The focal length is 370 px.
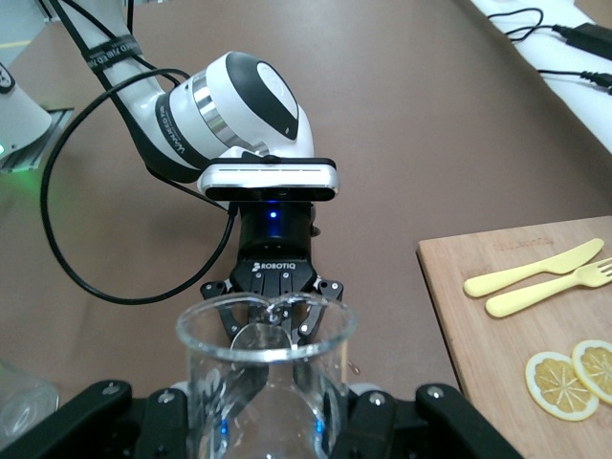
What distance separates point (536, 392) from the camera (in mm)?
326

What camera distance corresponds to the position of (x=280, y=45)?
85.5 centimetres

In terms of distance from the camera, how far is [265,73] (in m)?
0.300

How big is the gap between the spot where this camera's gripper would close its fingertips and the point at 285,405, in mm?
64

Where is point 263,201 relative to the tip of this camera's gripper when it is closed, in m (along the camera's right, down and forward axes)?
(-0.021, -0.081, 0.100)

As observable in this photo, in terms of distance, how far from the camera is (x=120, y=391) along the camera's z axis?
0.329 ft

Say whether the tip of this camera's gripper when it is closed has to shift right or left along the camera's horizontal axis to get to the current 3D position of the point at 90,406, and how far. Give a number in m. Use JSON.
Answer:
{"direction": "left", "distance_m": 0.045}

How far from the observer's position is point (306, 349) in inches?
4.19

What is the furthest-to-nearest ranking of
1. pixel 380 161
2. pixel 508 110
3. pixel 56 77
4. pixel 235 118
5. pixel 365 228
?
1. pixel 56 77
2. pixel 508 110
3. pixel 380 161
4. pixel 365 228
5. pixel 235 118

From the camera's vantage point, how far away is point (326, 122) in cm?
64.7

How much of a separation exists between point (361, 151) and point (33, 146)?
617 mm

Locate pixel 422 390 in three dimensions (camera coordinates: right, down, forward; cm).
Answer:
(3.3, 4.6, 10.5)

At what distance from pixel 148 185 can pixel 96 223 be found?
9.7cm

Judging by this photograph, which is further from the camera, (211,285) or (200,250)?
(200,250)

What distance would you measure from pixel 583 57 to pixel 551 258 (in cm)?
52.2

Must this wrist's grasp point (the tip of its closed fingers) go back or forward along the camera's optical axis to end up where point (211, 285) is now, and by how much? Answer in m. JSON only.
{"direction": "forward", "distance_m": 0.095}

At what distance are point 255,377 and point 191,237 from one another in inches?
17.28

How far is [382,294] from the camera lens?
42.9 centimetres

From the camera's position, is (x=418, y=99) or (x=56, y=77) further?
(x=56, y=77)

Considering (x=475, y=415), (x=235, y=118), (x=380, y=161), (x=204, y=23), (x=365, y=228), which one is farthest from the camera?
(x=204, y=23)

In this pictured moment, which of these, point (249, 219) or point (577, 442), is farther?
point (577, 442)

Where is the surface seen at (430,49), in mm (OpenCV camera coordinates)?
(257, -382, 771)

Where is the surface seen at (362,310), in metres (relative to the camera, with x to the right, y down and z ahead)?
(0.062, 0.089, 0.418)

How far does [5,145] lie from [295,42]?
0.621 m

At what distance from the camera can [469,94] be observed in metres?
0.656

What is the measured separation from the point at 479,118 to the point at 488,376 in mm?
436

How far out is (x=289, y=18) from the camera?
3.097 feet
